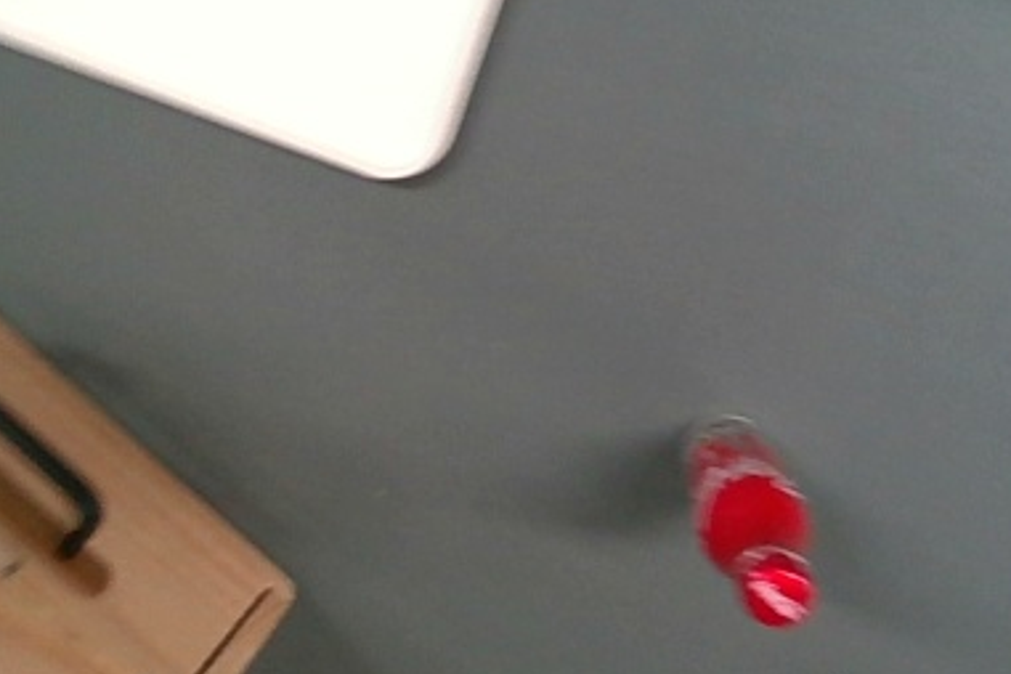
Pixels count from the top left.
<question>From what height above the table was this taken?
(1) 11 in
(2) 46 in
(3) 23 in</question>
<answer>(3)</answer>
